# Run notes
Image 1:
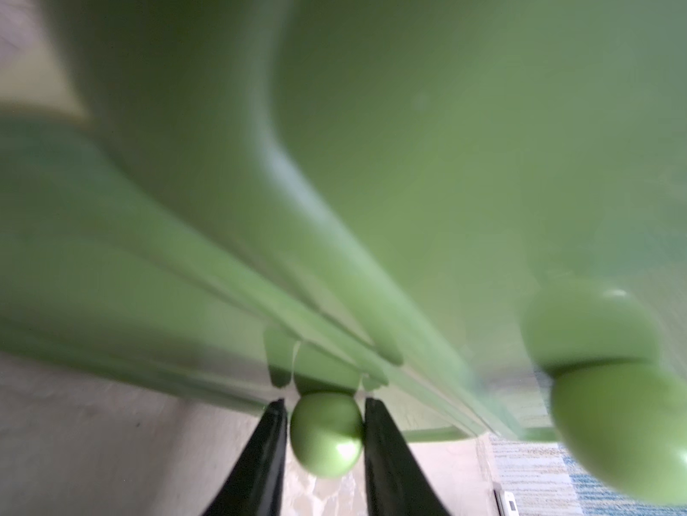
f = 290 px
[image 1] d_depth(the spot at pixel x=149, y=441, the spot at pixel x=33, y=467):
21 millimetres
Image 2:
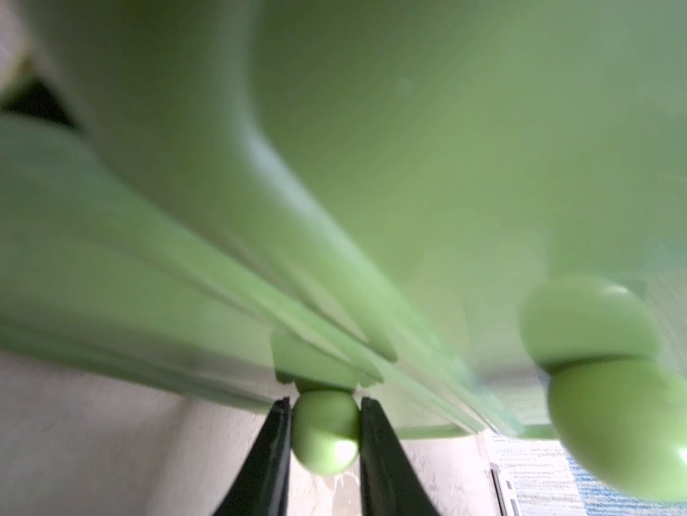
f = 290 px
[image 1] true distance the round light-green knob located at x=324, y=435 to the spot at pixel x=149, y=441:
51 millimetres
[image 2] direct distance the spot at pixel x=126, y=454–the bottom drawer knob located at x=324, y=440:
55 millimetres
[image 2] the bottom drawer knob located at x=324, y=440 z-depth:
84 millimetres
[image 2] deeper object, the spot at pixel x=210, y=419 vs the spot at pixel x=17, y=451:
the spot at pixel x=210, y=419
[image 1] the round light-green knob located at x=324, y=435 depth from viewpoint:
86 millimetres
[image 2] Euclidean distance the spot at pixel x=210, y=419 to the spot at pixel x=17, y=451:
49 millimetres
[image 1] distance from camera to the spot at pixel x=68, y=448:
68 millimetres
